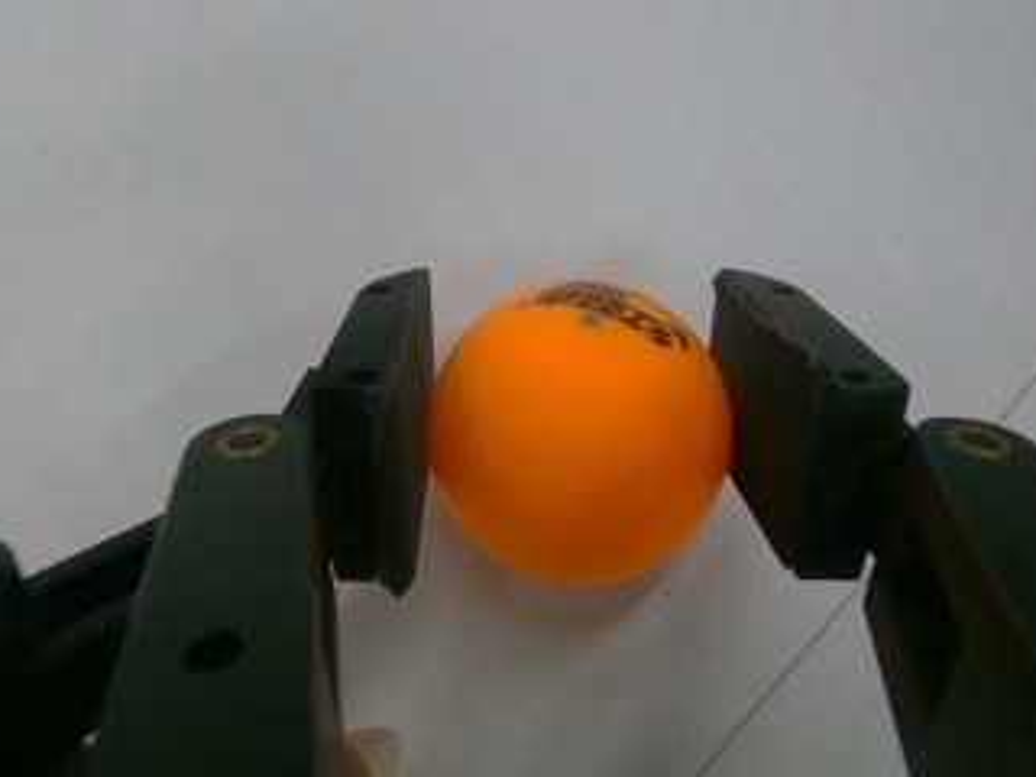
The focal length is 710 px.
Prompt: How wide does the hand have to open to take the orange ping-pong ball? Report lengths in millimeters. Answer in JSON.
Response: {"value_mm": 38}

